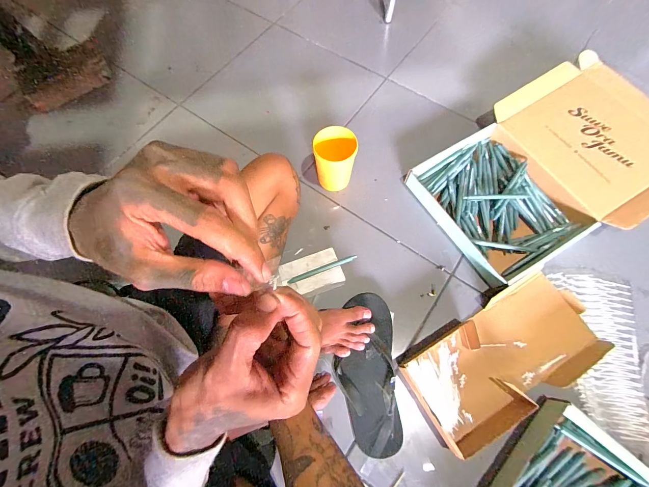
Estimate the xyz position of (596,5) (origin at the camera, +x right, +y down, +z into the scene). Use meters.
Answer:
(0.854, -0.745, 0.914)

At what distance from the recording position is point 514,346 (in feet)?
1.79

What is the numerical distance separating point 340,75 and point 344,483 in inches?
34.87

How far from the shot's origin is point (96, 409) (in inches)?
11.42

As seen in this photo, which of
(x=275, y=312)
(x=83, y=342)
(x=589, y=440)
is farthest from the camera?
(x=589, y=440)

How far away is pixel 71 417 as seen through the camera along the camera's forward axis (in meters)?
0.26

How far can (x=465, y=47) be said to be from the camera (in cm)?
82.5

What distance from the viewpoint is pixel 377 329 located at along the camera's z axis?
0.55 m

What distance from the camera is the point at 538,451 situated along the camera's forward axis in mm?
472

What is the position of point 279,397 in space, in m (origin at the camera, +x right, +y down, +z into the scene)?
(-0.030, 0.102, 0.194)

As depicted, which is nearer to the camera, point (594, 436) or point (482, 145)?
point (594, 436)

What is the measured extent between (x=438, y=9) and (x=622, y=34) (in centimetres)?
59.0

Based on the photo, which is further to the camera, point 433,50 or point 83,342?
point 433,50

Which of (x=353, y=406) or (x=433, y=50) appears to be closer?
(x=353, y=406)

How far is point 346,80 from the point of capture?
80.4 centimetres

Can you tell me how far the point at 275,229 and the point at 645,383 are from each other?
0.72 meters

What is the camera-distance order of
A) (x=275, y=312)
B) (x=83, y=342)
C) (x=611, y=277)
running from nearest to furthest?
1. (x=275, y=312)
2. (x=83, y=342)
3. (x=611, y=277)

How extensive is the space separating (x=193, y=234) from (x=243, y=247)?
0.095ft

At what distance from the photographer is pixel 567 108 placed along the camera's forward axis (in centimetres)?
65.4

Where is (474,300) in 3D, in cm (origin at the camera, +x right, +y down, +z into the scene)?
(29.9, 11.4, 58.2)

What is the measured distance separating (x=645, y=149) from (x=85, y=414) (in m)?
1.03

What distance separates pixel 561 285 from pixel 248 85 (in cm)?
90.4

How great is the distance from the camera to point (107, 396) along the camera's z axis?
0.999ft
